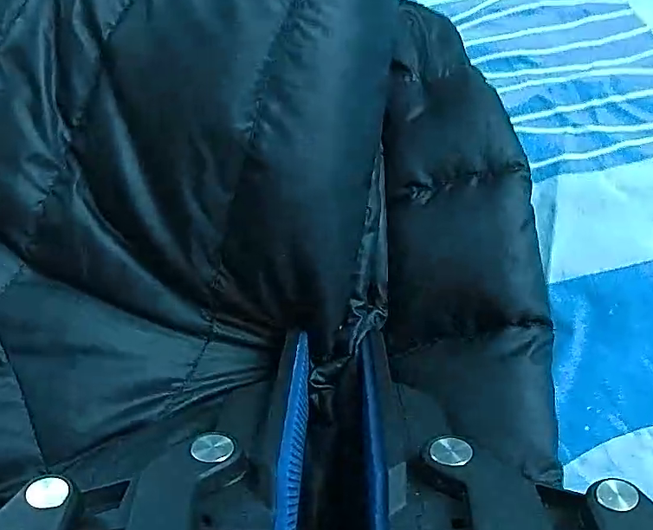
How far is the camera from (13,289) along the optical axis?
0.136 meters

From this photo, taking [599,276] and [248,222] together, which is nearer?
[248,222]

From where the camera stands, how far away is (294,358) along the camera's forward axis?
11.1 cm

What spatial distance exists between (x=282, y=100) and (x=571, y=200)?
0.103m

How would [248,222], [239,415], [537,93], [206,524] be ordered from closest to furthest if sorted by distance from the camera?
[206,524] → [239,415] → [248,222] → [537,93]

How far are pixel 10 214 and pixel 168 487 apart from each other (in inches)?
4.20

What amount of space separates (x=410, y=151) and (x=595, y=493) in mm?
111

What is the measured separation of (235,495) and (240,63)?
10.3cm

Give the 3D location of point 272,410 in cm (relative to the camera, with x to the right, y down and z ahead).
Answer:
(-1.0, 2.6, 9.3)

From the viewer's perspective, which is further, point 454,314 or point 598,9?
point 598,9

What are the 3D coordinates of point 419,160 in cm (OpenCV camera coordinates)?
(2.7, -3.0, 15.1)

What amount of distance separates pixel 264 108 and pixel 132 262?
5.4cm

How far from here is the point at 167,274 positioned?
0.446 ft

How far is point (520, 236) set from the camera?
0.139m

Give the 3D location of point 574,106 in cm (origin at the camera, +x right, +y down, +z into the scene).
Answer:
(9.7, -6.1, 18.6)

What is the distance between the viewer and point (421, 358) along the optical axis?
134mm

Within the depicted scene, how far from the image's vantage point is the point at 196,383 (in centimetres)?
13.3

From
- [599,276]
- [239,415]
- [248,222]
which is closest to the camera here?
[239,415]

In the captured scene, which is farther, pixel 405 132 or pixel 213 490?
pixel 405 132

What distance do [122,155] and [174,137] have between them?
1.6 cm

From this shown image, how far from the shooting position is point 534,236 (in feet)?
0.468

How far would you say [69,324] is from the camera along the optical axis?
136mm

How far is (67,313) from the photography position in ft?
0.448
